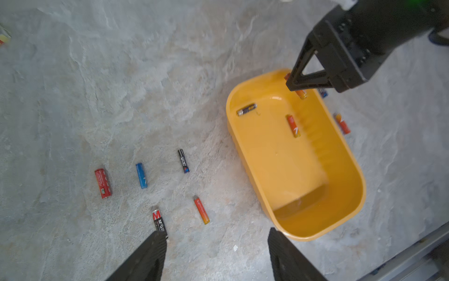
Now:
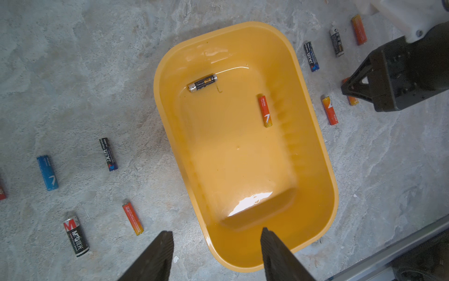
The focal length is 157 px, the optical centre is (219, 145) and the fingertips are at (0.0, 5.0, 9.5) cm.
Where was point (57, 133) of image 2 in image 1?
[148, 147]
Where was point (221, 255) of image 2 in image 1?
[288, 231]
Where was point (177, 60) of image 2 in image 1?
[236, 94]
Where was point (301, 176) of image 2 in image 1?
[330, 173]
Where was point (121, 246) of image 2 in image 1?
[191, 235]
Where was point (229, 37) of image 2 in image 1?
[267, 79]
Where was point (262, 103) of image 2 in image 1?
[290, 120]
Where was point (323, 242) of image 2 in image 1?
[360, 233]
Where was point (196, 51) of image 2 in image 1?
[247, 88]
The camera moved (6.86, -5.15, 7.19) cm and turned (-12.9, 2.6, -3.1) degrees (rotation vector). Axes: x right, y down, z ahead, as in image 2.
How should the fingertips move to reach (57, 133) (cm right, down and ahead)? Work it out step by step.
Match in image 1: (148, 147)
Lens distortion: small
With the camera's turn undone = (148, 147) rotated by (12.9, -2.6, 3.1) degrees = (138, 106)
Shift in x = 138 − 57 = 81 px
Pixels from centre = 138 − 219 = -81 px
Depth = (focal length × move right − pixels from centre × move ahead) ÷ shift = (157 × 6.86 − (-81) × 7.19) ÷ 81 = (1077.02 − (-582.39)) ÷ 81 = 1659.41 ÷ 81 = 20.5 cm
Right of the camera = (x − centre x) × depth ÷ focal length = (57 − 219) × 20.5 ÷ 157 = -21.2 cm
Down from the camera = (y − centre y) × depth ÷ focal length = (133 − 145) × 20.5 ÷ 157 = -1.6 cm
From the fingertips = (right, down, depth) − fingertips = (-21.2, -1.6, 20.5) − (0.0, 5.0, 9.5) = (-21.2, -6.6, 11.0) cm
Between the fingers? no
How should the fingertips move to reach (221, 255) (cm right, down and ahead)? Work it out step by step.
Match in image 1: (288, 231)
Lens distortion: small
With the camera's turn undone = (288, 231) rotated by (12.9, -2.6, 3.1) degrees = (271, 191)
Shift in y = 191 − 255 = -64 px
Pixels from centre = 191 − 145 = 46 px
Depth = (focal length × move down − pixels from centre × move ahead) ÷ shift = (157 × (-5.15) − 46 × 7.19) ÷ (-64) = (-808.55 − 330.74) ÷ (-64) = -1139.29 ÷ (-64) = 17.8 cm
Right of the camera ≈ 0.3 cm
Down from the camera ≈ 11.6 cm
From the fingertips = (right, down, depth) − fingertips = (0.3, 11.6, 17.8) − (0.0, 5.0, 9.5) = (0.3, 6.6, 8.3) cm
Between the fingers? no
